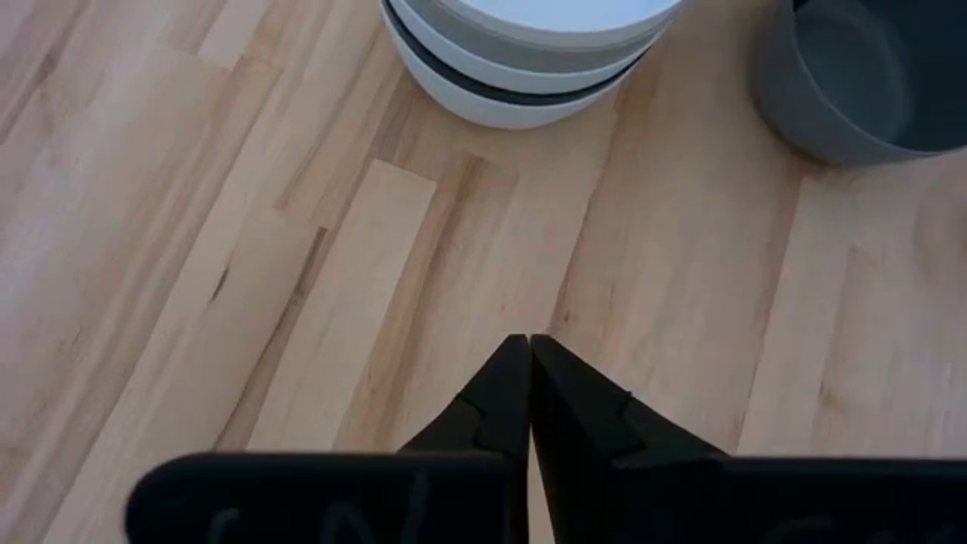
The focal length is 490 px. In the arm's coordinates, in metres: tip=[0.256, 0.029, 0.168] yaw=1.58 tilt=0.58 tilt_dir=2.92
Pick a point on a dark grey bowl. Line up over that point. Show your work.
Dark grey bowl: at (861, 59)
Where the gripper would land: (461, 377)
Gap right in the image ≈ 0.269 m
Gap up in the image ≈ 0.211 m
Image right, in the arm's axes = (cos(yaw), sin(yaw)) = (cos(1.58), sin(1.58)) = (-0.009, 1.000)
Image up, in the arm's axes = (-sin(yaw), cos(yaw)) = (-1.000, -0.009)
Move = gap right × image right + gap up × image up = 0.269 × (-0.009, 1.000) + 0.211 × (-1.000, -0.009) = (-0.213, 0.267) m
Goal = tip + move = (0.256, 0.029) + (-0.213, 0.267) = (0.043, 0.296) m
Distance to move = √((-0.213)² + 0.267²) = 0.342 m
Lined up before the move (within 0.02 m)? 0.342 ≥ 0.02, so no
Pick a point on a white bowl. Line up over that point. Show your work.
White bowl: at (488, 112)
Where the gripper would land: (461, 377)
Gap right in the image ≈ 0.009 m
Gap up in the image ≈ 0.140 m
Image right, in the arm's axes = (cos(yaw), sin(yaw)) = (cos(1.58), sin(1.58)) = (-0.009, 1.000)
Image up, in the arm's axes = (-sin(yaw), cos(yaw)) = (-1.000, -0.009)
Move = gap right × image right + gap up × image up = 0.009 × (-0.009, 1.000) + 0.140 × (-1.000, -0.009) = (-0.140, 0.008) m
Goal = tip + move = (0.256, 0.029) + (-0.140, 0.008) = (0.116, 0.037) m
Distance to move = √((-0.140)² + 0.008²) = 0.140 m
Lined up before the move (within 0.02 m)? 0.140 ≥ 0.02, so no
